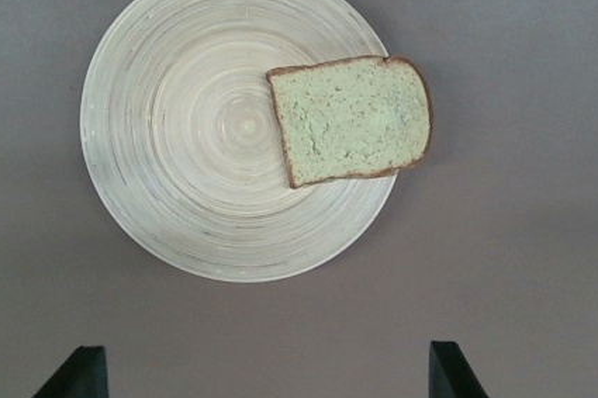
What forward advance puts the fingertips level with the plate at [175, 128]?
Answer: 0.377 m
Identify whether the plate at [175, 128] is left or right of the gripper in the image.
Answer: Left
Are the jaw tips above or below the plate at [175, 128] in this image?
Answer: Below
